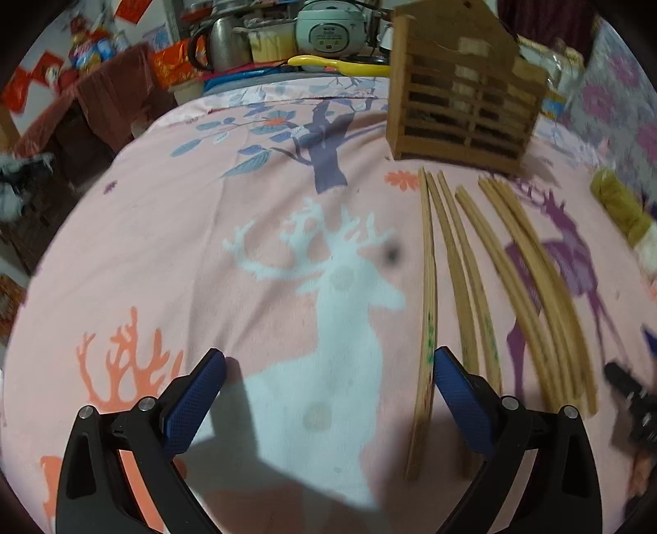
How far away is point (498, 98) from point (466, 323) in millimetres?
197

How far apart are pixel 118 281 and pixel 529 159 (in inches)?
18.12

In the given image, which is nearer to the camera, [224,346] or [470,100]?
[224,346]

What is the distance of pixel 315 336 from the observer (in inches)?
4.62

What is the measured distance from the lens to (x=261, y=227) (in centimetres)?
15.4

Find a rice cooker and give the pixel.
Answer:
(328,29)

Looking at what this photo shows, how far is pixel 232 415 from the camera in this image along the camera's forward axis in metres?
0.096

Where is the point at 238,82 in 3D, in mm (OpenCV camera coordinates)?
(-237, -510, 475)

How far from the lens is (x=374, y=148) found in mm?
213

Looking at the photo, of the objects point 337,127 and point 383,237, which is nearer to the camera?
point 383,237

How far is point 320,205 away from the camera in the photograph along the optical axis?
0.164m

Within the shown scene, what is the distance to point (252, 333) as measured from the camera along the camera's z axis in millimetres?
117

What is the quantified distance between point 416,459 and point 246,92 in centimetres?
49.0

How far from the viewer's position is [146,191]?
0.189 m

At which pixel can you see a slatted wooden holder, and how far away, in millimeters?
(464, 110), 160 millimeters

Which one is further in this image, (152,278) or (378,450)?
(152,278)

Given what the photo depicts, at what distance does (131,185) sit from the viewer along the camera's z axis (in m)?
0.202

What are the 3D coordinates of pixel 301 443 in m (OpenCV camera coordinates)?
(-0.012, 0.069, 0.091)

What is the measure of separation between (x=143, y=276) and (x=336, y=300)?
129 mm
